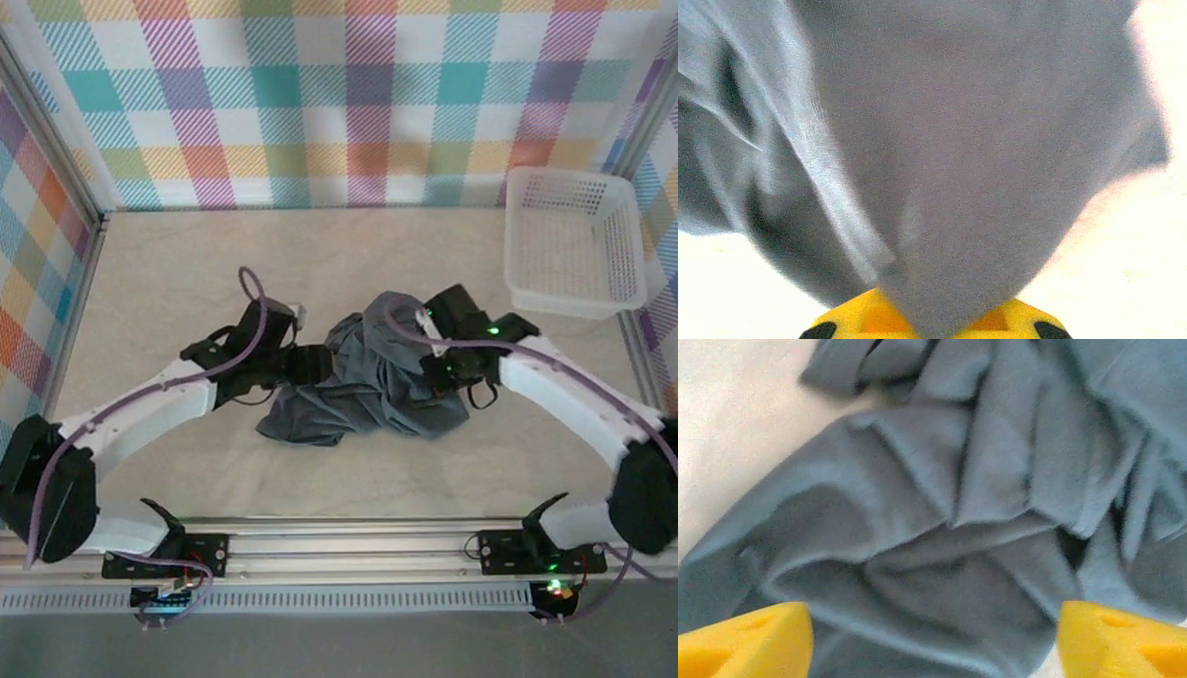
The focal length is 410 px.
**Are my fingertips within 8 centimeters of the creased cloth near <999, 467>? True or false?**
false

